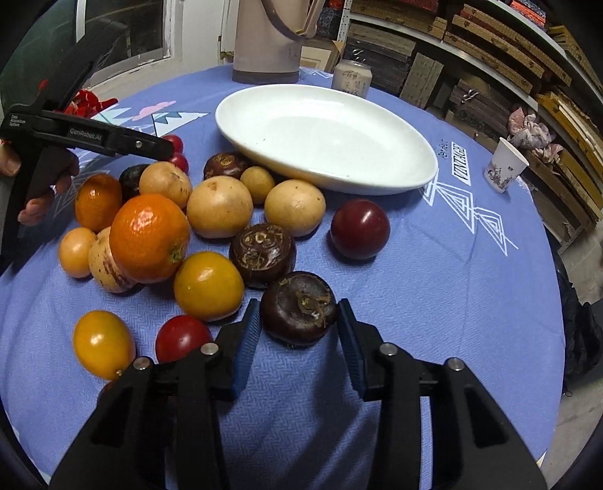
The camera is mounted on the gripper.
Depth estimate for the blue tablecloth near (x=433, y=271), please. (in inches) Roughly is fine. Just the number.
6
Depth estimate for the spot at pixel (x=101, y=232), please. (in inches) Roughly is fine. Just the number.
4
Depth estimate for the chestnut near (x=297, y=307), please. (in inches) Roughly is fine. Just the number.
4
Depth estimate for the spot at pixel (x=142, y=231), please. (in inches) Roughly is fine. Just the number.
3
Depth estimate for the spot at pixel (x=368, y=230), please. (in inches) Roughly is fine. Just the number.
5
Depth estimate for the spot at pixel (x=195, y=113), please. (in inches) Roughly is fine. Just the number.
11
